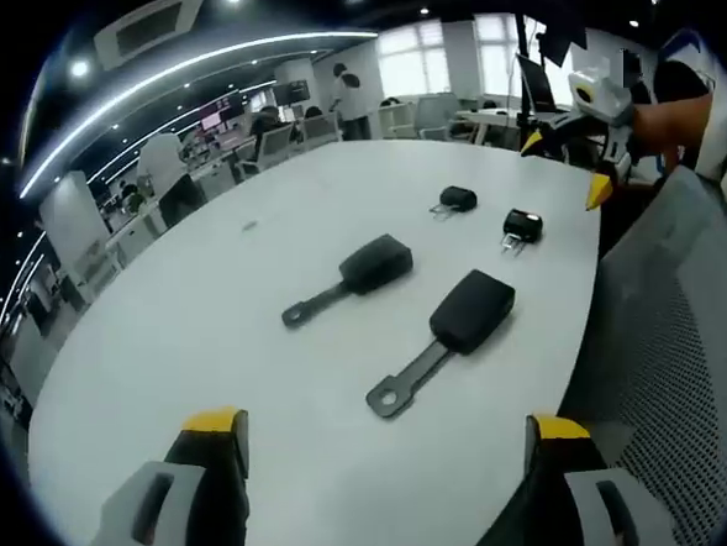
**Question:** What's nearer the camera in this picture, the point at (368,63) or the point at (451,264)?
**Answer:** The point at (451,264) is closest.

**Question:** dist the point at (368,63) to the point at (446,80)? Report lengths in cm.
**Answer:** It comes to 127.7 cm.

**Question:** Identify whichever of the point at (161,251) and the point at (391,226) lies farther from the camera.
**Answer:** The point at (161,251) is further.

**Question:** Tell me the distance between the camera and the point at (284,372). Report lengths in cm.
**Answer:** Looks like 21.9 cm.

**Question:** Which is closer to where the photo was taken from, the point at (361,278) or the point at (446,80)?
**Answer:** The point at (361,278) is closest.

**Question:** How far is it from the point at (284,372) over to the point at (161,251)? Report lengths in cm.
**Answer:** Roughly 59.4 cm.

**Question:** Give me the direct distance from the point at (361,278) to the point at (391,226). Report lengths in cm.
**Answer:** I get 13.5 cm.

